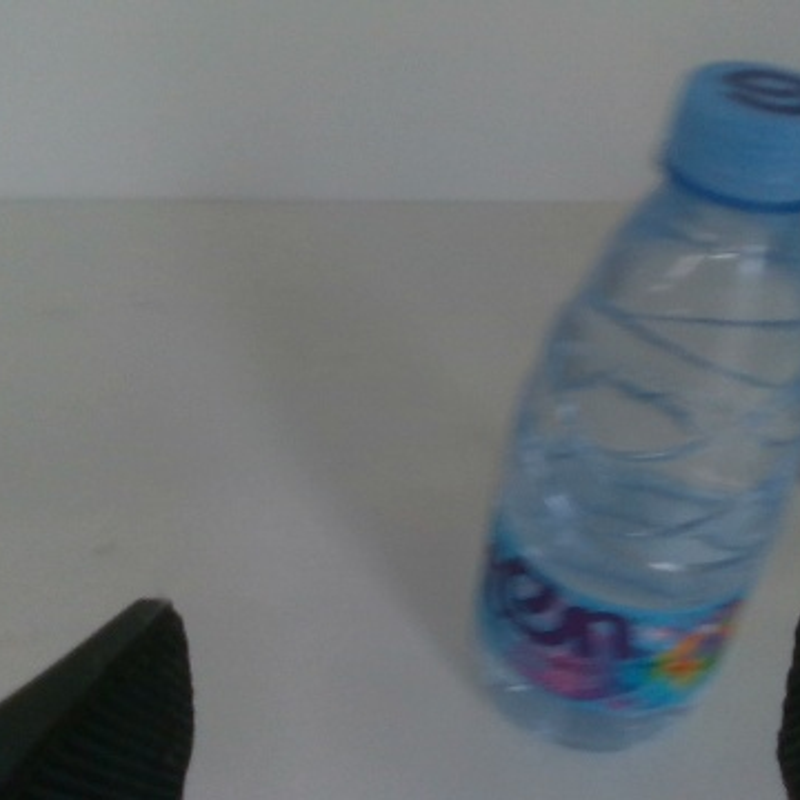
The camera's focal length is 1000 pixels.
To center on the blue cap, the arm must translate right.
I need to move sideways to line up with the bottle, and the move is 3.7 centimeters right.
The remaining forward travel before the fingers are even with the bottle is 8.2 centimeters.
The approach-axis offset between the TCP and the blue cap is 7.1 centimeters.
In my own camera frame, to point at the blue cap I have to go up.
